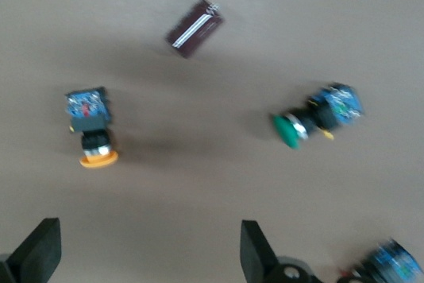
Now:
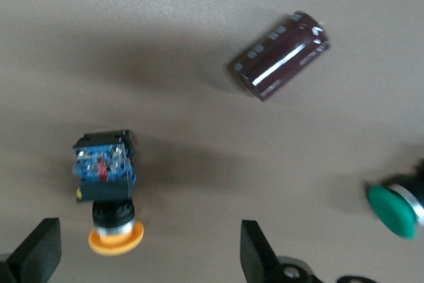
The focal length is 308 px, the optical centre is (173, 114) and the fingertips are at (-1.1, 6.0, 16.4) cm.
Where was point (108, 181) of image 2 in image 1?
[89, 116]
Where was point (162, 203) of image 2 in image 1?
[130, 137]
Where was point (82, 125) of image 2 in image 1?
[72, 85]
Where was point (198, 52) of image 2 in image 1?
[143, 29]
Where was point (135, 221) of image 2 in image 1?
[111, 148]
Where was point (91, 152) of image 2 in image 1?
[77, 97]
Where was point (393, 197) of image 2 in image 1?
[284, 120]
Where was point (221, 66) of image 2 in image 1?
[159, 38]
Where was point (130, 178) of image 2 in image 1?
[104, 115]
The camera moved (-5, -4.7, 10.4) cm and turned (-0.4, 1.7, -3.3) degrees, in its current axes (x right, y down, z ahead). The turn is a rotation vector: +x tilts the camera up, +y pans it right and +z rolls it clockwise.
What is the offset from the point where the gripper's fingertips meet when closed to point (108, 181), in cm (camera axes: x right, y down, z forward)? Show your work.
Same point in image 1: (89, 116)
Lens distortion: small
Corrected for the turn = (89, 116) rotated by (0.4, -1.7, 3.3) degrees = (79, 109)
Disparity in y = 109 - 181 = -72 px
Pixels from centre = 109 - 114 = -5 px
Depth = (focal length · move down - pixels from centre · move ahead) / disparity = (308 · (-4.7) - (-5) · 10.4) / (-72) = (-1447.6 - (-52)) / (-72) = -1395.6 / (-72) = 19.4 cm
Right of the camera = (x - centre x) · depth / focal length = (108 - 173) · 19.4 / 308 = -4.1 cm
Down from the camera = (y - centre y) · depth / focal length = (181 - 114) · 19.4 / 308 = 4.2 cm
Offset = (right, down, depth) - fingertips = (-4.1, 4.2, 19.4) - (-1.1, 6.0, 16.4) = (-3.0, -1.8, 3.0) cm
If I closed now, would that point be between the fingertips? no
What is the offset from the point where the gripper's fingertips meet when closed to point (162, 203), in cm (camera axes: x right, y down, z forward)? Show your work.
Same point in image 1: (130, 137)
Lens distortion: small
Corrected for the turn = (130, 137) rotated by (0.4, -1.7, 3.3) degrees = (119, 132)
Disparity in y = 132 - 203 = -71 px
Pixels from centre = 132 - 114 = 18 px
Depth = (focal length · move down - pixels from centre · move ahead) / disparity = (308 · (-4.7) - 18 · 10.4) / (-71) = (-1447.6 - 187.2) / (-71) = -1634.8 / (-71) = 23.0 cm
Right of the camera = (x - centre x) · depth / focal length = (162 - 173) · 23.0 / 308 = -0.8 cm
Down from the camera = (y - centre y) · depth / focal length = (203 - 114) · 23.0 / 308 = 6.6 cm
Offset = (right, down, depth) - fingertips = (-0.8, 6.6, 23.0) - (-1.1, 6.0, 16.4) = (0.3, 0.6, 6.6) cm
If I closed now, would that point be between the fingertips? no
